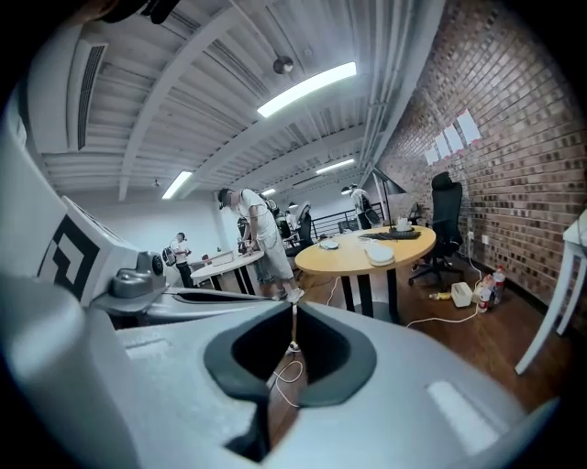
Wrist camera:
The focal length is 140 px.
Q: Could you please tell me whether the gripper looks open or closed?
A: It's hard to tell
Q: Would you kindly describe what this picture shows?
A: A wide-angle view of a workspace with a brick wall, a round yellowish table, a black office chair, several people standing in the background, and pale grey equipment in the foreground.
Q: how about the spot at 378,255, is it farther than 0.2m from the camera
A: yes
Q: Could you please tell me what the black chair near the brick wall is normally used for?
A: Sitting on
